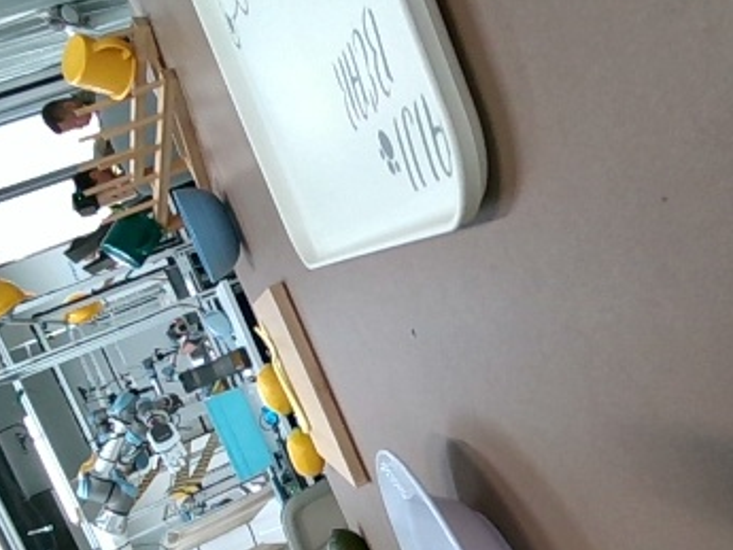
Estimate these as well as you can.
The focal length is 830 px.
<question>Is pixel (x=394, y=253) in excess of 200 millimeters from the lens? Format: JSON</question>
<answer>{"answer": true}</answer>
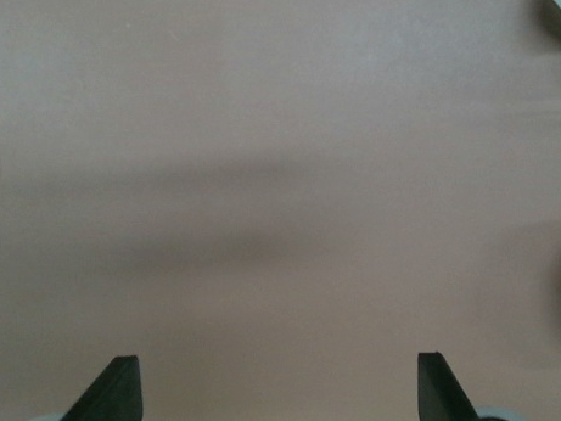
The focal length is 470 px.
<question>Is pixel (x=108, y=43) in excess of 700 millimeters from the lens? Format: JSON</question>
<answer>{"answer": false}</answer>
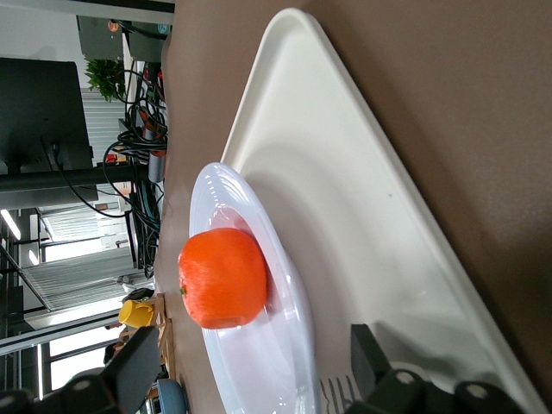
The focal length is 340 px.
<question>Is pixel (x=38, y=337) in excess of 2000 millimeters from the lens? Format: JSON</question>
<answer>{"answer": false}</answer>
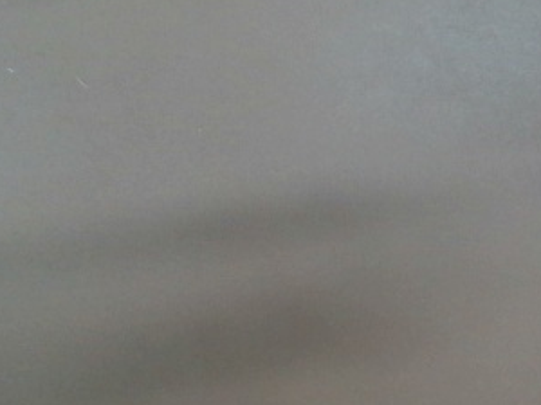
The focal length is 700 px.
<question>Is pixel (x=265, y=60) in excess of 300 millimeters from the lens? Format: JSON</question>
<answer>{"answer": true}</answer>
